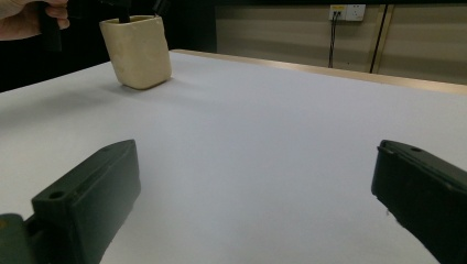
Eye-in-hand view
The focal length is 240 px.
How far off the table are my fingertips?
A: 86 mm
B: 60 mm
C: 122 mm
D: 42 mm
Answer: A
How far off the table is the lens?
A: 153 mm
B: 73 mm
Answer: A
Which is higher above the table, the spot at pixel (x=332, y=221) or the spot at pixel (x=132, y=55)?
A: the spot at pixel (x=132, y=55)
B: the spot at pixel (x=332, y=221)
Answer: A
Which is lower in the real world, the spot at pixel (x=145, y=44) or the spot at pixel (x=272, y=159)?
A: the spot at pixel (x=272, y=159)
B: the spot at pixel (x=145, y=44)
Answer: A
